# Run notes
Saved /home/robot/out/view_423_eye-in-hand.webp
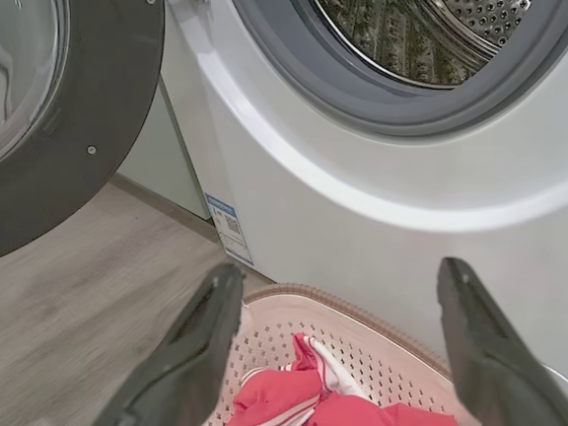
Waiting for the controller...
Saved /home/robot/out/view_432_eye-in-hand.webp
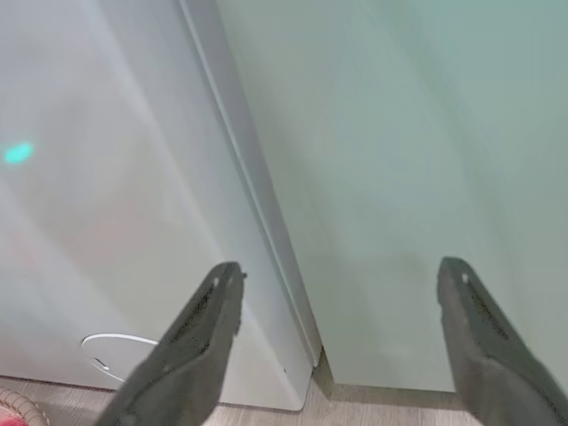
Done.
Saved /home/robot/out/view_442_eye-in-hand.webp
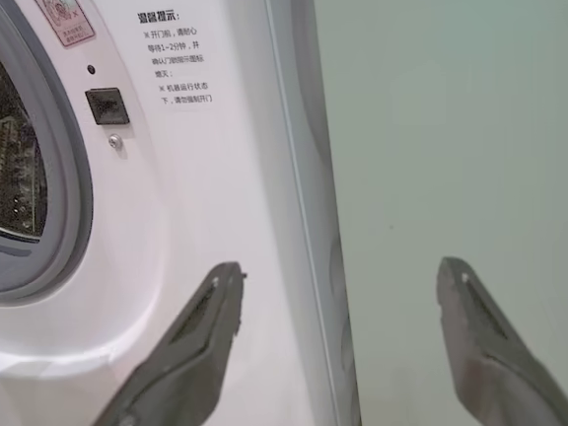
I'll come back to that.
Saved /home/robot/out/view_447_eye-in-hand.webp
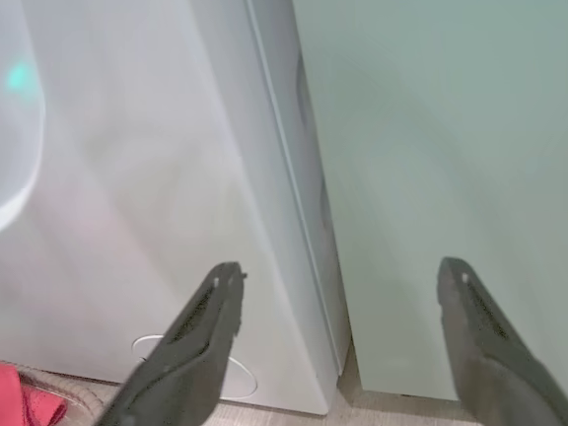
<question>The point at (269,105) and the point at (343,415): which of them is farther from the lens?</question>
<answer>the point at (343,415)</answer>
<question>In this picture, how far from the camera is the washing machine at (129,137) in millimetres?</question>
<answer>244 millimetres</answer>
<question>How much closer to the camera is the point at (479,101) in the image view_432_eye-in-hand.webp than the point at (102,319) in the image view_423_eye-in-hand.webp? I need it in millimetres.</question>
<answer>610 millimetres</answer>
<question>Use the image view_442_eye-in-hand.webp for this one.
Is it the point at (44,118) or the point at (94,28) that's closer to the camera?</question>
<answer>the point at (94,28)</answer>
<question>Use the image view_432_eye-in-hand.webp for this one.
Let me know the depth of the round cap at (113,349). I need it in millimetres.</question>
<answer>380 millimetres</answer>
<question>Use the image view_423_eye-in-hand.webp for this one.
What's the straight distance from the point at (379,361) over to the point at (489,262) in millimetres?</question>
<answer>165 millimetres</answer>
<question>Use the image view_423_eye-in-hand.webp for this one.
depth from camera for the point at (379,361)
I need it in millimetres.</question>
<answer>483 millimetres</answer>
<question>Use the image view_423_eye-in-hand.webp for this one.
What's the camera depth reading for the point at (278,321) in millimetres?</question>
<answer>546 millimetres</answer>
